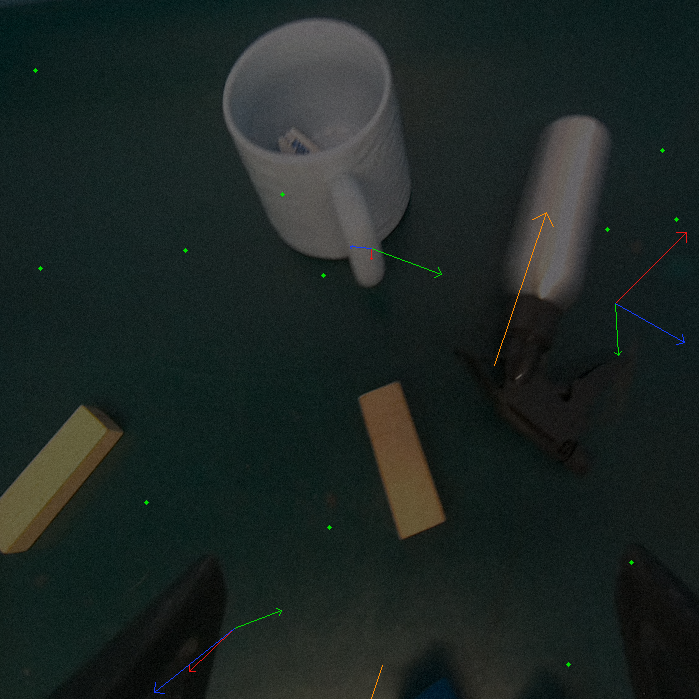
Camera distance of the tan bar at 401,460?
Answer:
Maybe 22.5cm.
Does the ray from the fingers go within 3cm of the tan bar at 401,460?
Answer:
No
